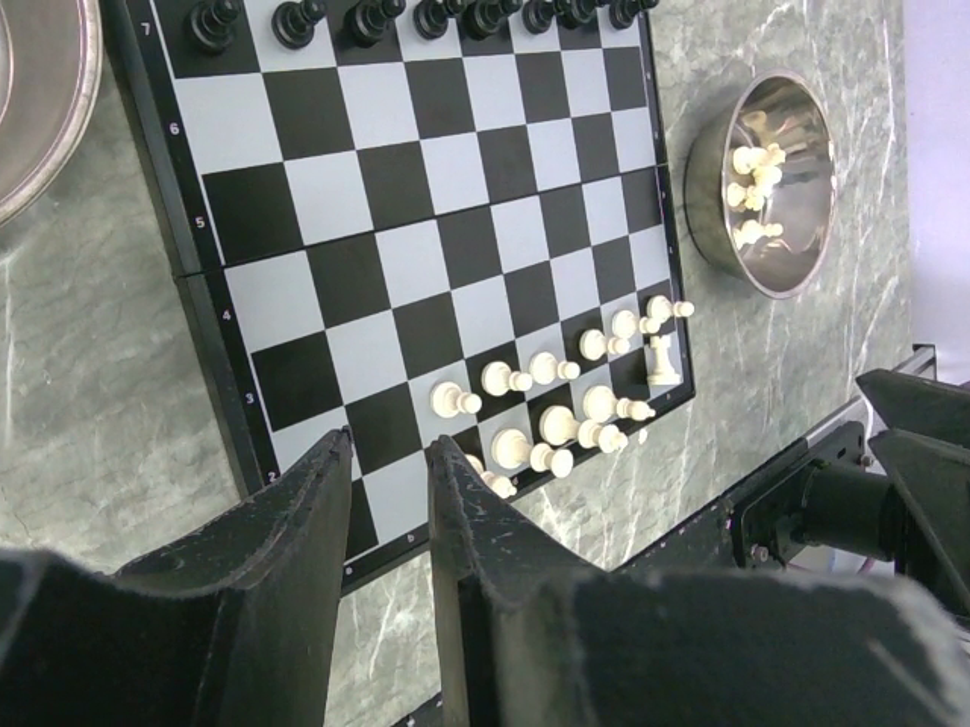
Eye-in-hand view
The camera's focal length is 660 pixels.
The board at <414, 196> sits 15 cm from the gripper's fingertips.
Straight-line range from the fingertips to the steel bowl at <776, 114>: 41 cm.
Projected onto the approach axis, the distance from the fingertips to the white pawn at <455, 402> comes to 9 cm.
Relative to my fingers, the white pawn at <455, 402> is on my right.
